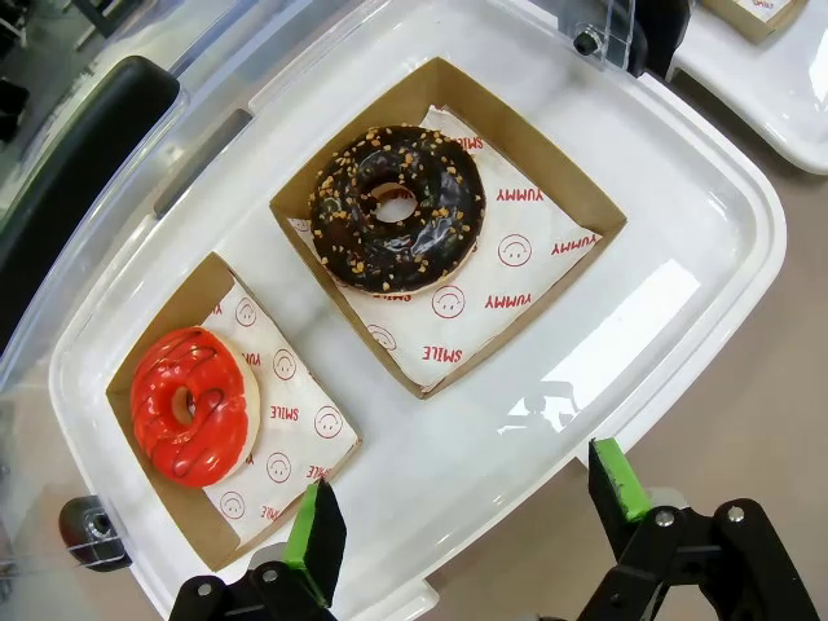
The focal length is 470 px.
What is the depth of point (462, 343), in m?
0.24
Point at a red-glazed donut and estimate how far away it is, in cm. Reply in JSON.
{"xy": [190, 361], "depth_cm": 24.6}
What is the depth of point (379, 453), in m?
0.24
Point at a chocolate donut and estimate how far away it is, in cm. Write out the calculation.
Pixel: (381, 258)
Endpoints: (312, 217), (485, 200)
Apparent span = √((485 - 312)² + (217 - 200)²) = 174 px
Actual span ≈ 8.8 cm
Distance from the camera = focal length · actual span / apparent span = 470 · 8.8 / 174 = 23.8 cm
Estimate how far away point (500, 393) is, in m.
0.23
